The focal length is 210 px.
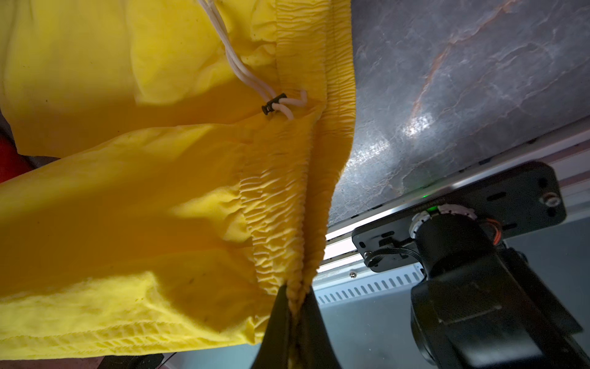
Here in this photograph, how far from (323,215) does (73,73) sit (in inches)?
13.66

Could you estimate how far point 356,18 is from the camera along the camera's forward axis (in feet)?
0.592

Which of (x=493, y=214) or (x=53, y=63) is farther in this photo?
(x=53, y=63)

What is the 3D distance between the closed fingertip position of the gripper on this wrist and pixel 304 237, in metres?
0.026

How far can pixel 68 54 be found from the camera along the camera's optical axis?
0.244m

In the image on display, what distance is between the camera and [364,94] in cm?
20.5

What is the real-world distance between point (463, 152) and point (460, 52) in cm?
8.8

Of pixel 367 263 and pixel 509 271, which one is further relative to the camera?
pixel 367 263

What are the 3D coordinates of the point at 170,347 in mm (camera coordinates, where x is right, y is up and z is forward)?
(-86, -112, 147)

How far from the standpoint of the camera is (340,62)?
0.171 m

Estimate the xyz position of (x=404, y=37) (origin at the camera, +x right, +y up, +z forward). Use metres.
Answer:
(0.098, 0.115, 0.179)

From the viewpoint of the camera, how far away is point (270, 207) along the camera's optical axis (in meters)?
0.107

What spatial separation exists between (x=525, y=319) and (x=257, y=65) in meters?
0.245

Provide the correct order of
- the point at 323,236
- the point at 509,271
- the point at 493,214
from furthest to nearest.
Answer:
1. the point at 493,214
2. the point at 509,271
3. the point at 323,236

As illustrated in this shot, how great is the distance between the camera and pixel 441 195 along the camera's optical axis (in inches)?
9.16

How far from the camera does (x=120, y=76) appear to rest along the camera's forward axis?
239mm

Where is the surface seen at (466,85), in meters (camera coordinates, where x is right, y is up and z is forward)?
(0.156, 0.078, 0.184)

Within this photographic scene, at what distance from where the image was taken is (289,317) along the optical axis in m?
0.074

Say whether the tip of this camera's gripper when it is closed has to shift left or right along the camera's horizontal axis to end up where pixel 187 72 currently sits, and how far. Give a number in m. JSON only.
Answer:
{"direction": "left", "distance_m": 0.102}

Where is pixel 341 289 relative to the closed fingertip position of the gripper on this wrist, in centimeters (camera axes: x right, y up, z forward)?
(8.0, -11.2, 23.3)

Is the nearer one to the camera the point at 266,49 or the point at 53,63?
the point at 266,49

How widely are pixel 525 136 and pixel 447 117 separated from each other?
71 mm

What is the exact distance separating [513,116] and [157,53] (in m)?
0.340

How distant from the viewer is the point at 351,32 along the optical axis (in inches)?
6.69

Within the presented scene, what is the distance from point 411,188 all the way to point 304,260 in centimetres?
19.6

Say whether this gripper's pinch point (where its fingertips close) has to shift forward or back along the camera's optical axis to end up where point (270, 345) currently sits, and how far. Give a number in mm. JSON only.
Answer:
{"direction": "back", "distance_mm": 33}

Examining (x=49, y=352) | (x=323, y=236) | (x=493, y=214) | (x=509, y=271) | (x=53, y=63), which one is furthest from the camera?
(x=53, y=63)
